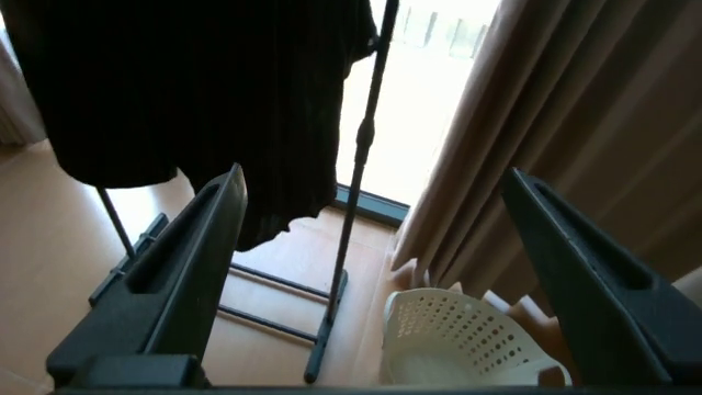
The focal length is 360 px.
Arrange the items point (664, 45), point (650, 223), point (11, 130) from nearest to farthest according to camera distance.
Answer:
point (664, 45) < point (650, 223) < point (11, 130)

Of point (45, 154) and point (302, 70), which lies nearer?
point (302, 70)

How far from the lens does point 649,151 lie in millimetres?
872

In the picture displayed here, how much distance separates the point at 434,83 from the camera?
3.844ft

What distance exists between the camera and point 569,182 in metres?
0.952

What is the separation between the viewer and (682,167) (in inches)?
34.72

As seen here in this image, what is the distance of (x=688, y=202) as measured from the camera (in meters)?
0.939

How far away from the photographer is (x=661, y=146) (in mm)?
856

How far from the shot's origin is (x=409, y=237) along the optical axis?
51.51 inches

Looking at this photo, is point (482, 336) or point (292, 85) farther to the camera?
point (482, 336)

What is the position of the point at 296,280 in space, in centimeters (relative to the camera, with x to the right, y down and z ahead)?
(-19.8, 30.7, 131.2)

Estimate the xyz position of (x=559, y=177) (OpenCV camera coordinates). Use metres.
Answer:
(0.570, -0.056, 0.952)

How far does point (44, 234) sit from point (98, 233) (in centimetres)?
17.9

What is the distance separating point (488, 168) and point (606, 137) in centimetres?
28.6

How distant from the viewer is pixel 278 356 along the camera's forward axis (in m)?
1.127

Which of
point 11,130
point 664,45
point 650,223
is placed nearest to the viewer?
point 664,45

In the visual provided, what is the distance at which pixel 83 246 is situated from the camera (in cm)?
127.2

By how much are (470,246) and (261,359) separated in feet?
2.550

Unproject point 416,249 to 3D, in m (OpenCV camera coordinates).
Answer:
(0.253, 0.198, 1.348)

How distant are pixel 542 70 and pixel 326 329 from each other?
3.240ft

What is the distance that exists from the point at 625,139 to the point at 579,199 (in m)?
0.196

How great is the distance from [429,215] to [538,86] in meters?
0.532

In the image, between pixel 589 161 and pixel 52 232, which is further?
pixel 52 232
